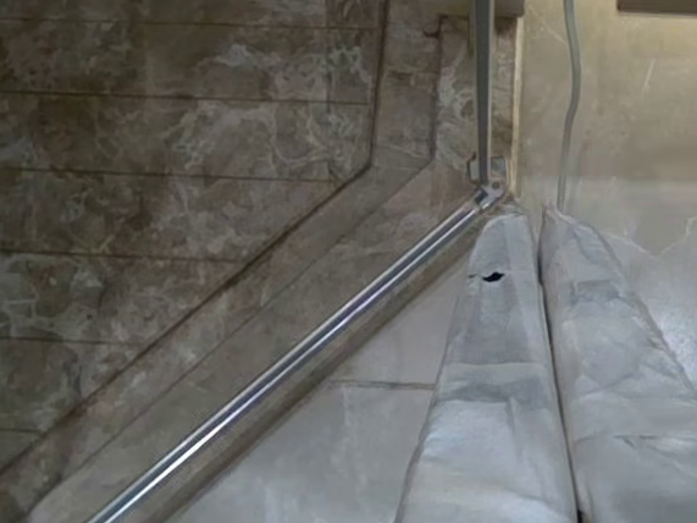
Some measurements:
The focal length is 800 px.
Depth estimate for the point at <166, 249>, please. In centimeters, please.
71.1

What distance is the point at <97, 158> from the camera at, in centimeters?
74.4

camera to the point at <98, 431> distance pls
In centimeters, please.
67.8

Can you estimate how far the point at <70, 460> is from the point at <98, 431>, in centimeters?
3.0

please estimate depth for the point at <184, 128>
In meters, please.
0.742

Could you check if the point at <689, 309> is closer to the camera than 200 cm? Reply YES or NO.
YES

